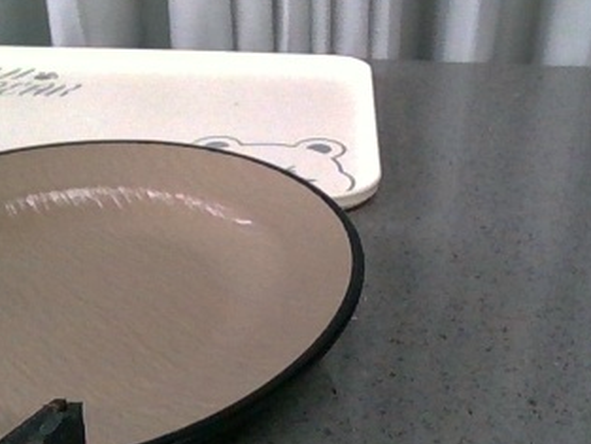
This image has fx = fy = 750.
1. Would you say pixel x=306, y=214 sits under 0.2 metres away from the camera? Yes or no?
No
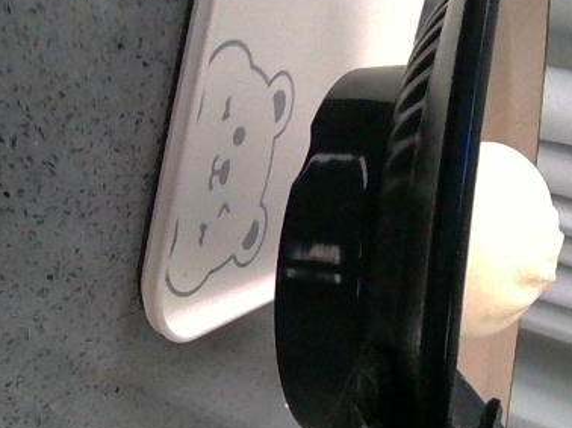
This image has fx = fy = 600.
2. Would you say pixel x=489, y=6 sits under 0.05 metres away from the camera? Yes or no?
No
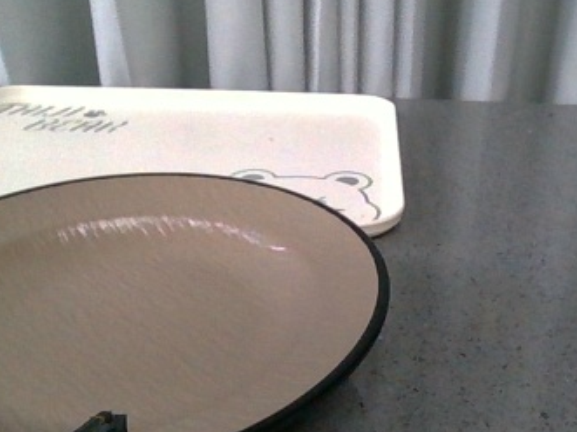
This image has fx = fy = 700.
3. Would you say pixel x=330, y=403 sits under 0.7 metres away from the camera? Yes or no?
Yes
